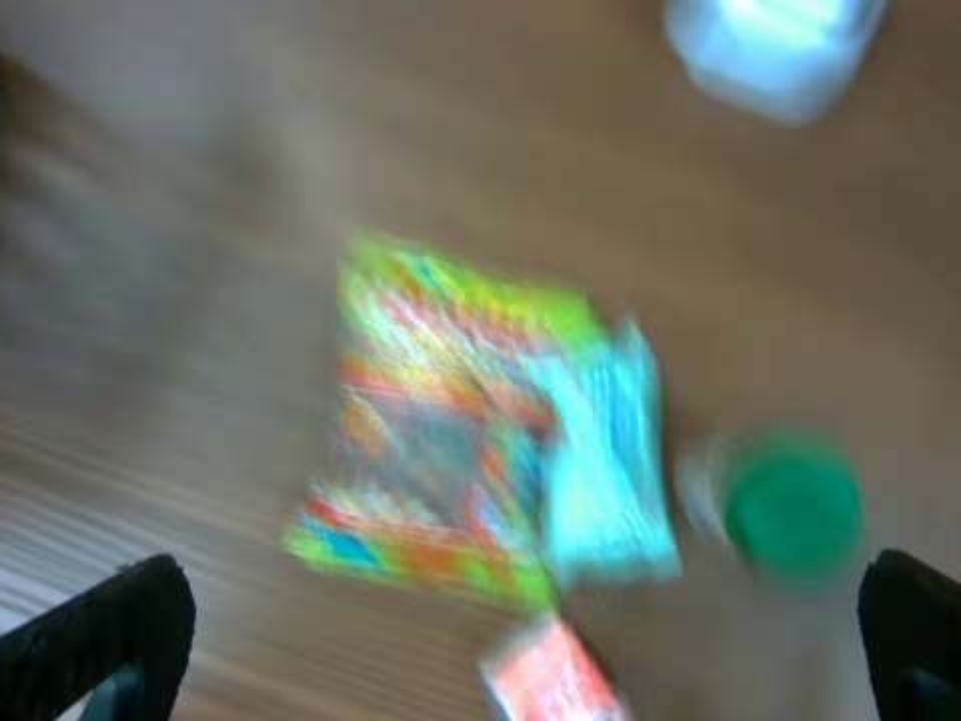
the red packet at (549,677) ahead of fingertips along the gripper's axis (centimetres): 17
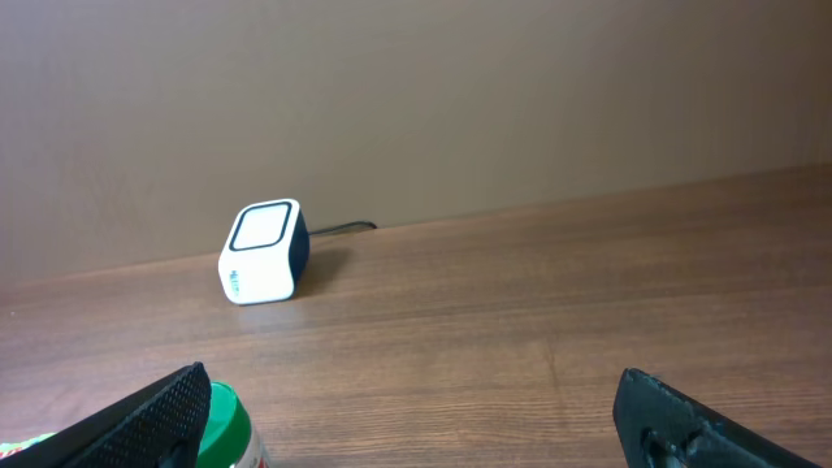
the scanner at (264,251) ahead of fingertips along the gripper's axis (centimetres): 36
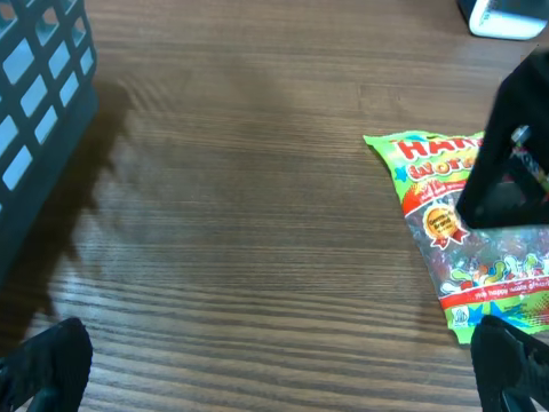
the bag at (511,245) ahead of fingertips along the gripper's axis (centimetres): 12
